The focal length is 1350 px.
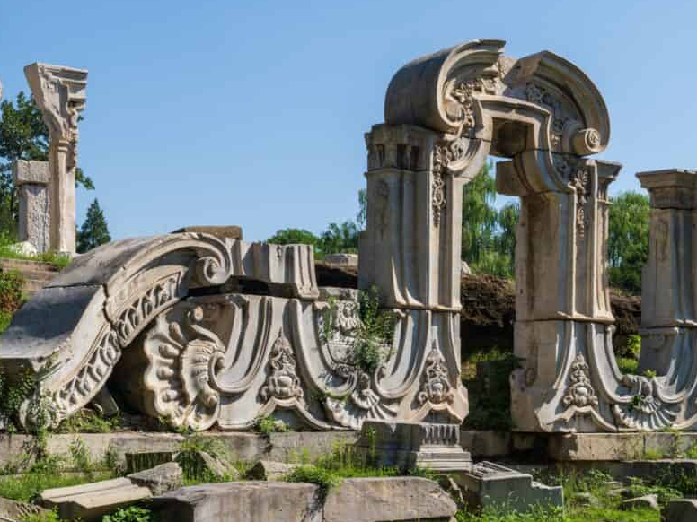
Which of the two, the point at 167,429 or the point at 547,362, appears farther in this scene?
the point at 547,362

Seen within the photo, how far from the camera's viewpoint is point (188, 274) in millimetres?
9767

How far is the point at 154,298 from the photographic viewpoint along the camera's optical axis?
31.2 ft

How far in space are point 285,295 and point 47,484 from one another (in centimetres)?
297

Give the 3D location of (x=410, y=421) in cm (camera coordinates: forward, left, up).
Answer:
(1115, -52, -133)

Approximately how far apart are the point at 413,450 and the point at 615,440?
2.91 meters

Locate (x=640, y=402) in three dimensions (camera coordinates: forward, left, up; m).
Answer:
(12.83, -2.79, -1.35)

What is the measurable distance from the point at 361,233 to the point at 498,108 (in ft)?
5.55

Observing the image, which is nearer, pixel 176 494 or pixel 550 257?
pixel 176 494

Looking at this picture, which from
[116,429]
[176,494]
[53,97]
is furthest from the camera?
[53,97]

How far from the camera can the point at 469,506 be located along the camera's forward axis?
31.6 feet

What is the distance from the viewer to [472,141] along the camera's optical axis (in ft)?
38.6

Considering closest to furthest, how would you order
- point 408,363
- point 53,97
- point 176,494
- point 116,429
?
1. point 176,494
2. point 116,429
3. point 408,363
4. point 53,97

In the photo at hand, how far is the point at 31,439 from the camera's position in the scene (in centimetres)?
849

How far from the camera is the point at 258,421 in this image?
10013 mm

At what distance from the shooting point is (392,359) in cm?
1127

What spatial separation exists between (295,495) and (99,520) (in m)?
1.13

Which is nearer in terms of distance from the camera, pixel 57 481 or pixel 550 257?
pixel 57 481

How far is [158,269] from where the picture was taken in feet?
31.3

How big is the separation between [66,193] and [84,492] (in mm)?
17852

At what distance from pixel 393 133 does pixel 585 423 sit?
335 centimetres

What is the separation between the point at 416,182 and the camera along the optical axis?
1146 centimetres

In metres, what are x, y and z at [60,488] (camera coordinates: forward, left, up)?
(7.61, 1.61, -1.27)
